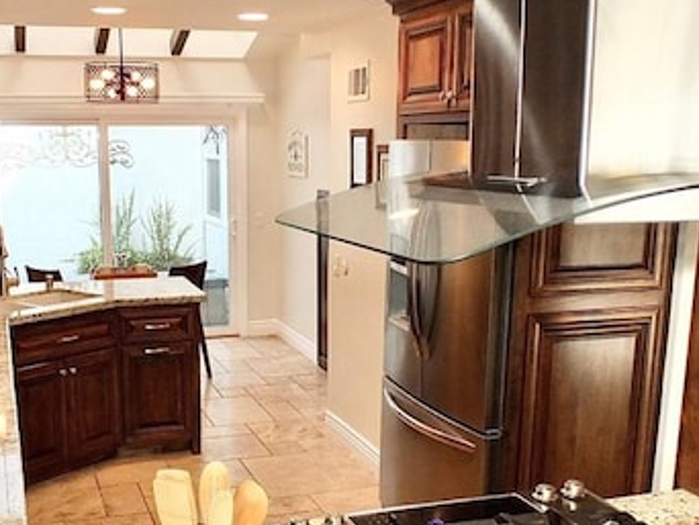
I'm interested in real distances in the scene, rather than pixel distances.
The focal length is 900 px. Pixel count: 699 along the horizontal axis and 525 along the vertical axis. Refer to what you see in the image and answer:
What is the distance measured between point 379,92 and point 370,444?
6.89 feet

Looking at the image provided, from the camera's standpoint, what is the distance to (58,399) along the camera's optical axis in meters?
4.73

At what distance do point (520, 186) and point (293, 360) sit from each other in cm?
662

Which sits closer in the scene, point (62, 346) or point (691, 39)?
point (691, 39)

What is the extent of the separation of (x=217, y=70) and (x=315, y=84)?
1.19 meters

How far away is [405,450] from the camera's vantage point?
400 cm

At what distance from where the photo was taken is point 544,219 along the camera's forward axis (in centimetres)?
117

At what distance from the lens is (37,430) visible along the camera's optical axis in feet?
15.1

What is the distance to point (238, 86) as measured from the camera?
844cm

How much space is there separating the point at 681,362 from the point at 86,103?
6729mm

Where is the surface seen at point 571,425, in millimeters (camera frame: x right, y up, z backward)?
(844, -630, -3520)

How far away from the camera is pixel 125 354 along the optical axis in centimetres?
510

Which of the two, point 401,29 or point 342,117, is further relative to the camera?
point 342,117

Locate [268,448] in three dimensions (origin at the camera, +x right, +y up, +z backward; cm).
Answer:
(-51, -117, -558)

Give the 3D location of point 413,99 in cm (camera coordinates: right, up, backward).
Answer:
(31, 80, -459)

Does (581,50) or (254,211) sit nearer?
(581,50)

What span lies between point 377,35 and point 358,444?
96.5 inches

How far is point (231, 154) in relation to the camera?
28.2 feet

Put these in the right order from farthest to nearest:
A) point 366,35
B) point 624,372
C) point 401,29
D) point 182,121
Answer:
point 182,121
point 366,35
point 401,29
point 624,372

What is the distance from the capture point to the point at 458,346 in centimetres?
356

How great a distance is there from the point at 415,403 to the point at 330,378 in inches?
85.5

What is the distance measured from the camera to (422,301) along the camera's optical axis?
3789 mm

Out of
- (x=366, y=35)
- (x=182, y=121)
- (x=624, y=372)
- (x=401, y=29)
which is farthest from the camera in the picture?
(x=182, y=121)
